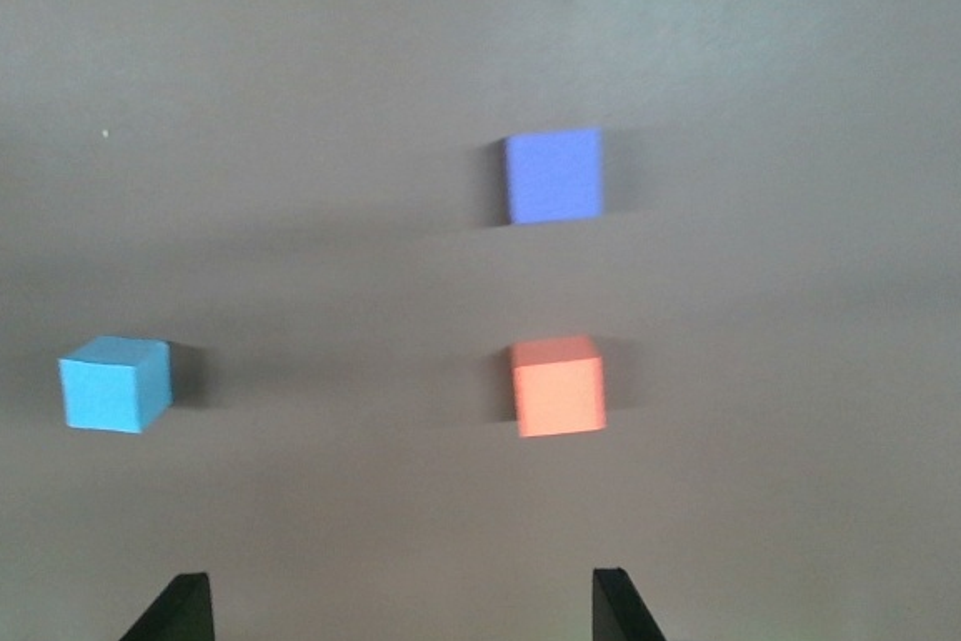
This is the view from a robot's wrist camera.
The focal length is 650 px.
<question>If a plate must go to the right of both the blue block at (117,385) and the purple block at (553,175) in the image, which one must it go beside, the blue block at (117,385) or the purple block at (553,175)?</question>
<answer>the purple block</answer>
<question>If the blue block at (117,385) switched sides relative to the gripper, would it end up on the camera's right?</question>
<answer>yes</answer>
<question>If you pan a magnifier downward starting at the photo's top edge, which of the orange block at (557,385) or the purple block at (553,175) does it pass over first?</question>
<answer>the purple block</answer>
